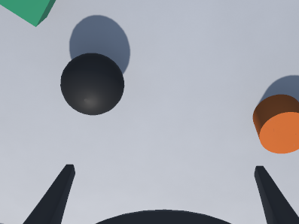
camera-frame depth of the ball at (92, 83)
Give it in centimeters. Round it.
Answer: Its depth is about 19 cm.
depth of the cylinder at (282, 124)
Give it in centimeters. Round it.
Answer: Its depth is about 21 cm.
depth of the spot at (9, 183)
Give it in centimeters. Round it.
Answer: Its depth is about 30 cm.
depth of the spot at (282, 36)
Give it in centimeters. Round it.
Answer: Its depth is about 21 cm.
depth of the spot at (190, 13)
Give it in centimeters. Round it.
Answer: Its depth is about 20 cm.
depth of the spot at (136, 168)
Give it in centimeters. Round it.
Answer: Its depth is about 28 cm.
